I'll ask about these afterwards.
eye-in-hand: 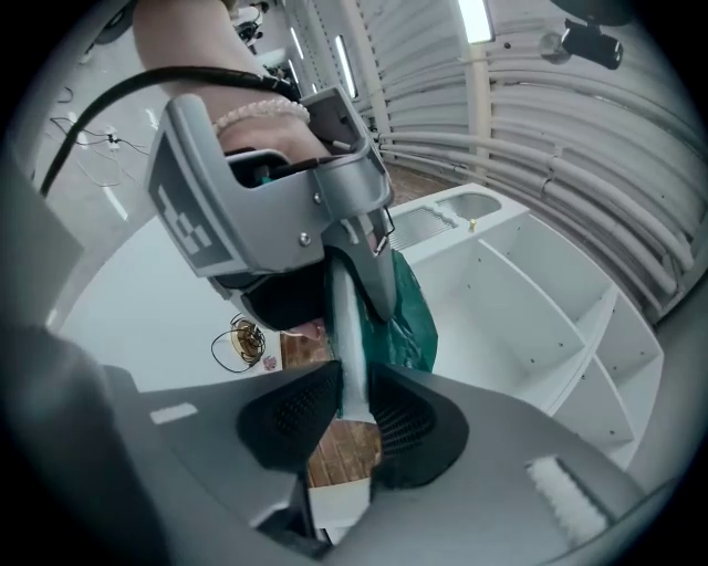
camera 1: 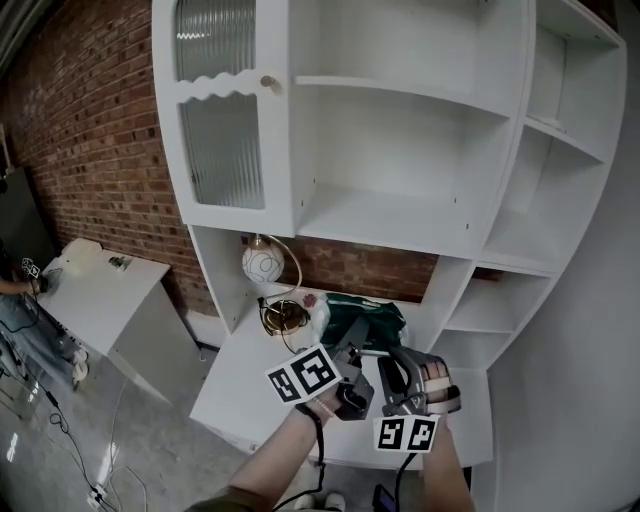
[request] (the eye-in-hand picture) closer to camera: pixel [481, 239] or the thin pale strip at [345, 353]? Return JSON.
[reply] {"estimate": "thin pale strip at [345, 353]"}
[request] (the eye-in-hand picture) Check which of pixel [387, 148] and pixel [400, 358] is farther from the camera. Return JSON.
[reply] {"estimate": "pixel [387, 148]"}
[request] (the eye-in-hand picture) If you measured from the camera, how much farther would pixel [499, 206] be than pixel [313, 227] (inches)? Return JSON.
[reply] {"estimate_in": 15}
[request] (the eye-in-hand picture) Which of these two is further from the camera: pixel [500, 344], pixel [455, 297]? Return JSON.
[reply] {"estimate": "pixel [455, 297]"}
